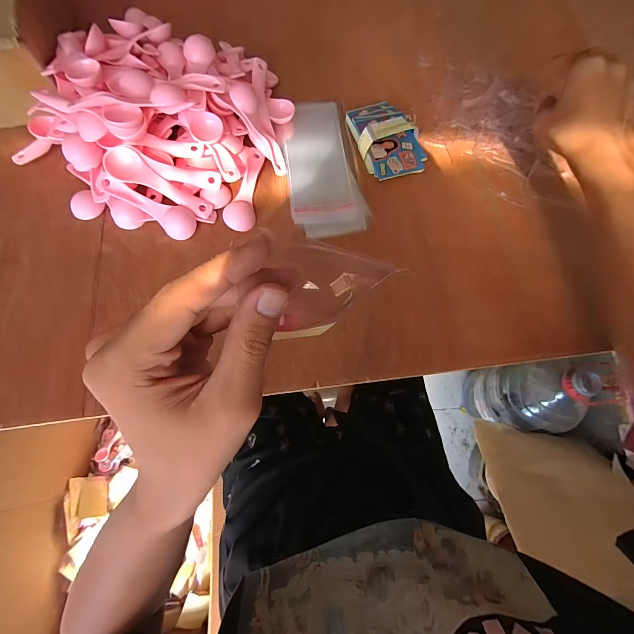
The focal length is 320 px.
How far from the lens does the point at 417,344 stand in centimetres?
32.4

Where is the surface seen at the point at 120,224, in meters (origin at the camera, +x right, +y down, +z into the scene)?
(-0.222, -0.104, 0.361)

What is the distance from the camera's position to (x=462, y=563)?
27.6cm

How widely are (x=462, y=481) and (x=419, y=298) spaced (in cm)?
110.2

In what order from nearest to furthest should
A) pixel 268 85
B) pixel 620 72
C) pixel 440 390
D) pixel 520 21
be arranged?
pixel 620 72
pixel 268 85
pixel 520 21
pixel 440 390

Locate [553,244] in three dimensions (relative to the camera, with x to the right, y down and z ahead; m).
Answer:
(0.271, -0.083, 0.367)

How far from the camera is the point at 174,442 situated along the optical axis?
0.437 ft

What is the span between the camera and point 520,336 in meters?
0.332

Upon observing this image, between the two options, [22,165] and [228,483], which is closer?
[22,165]

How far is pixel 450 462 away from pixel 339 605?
1.069m

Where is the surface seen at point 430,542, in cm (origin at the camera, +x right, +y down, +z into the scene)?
(10.8, 21.4, 30.3)

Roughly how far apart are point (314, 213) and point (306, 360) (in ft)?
0.570

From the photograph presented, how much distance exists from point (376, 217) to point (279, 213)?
11.4 cm

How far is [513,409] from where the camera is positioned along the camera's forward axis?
937 mm

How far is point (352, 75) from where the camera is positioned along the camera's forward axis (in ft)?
1.504

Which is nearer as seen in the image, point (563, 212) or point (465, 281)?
point (465, 281)

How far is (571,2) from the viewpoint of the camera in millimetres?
526

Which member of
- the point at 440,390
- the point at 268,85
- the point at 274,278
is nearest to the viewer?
the point at 274,278

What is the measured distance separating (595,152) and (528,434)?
914 mm

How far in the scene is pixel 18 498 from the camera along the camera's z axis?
2.295 feet

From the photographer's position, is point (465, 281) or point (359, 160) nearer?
point (465, 281)

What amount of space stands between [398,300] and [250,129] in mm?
270

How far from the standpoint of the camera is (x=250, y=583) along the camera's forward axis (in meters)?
0.319
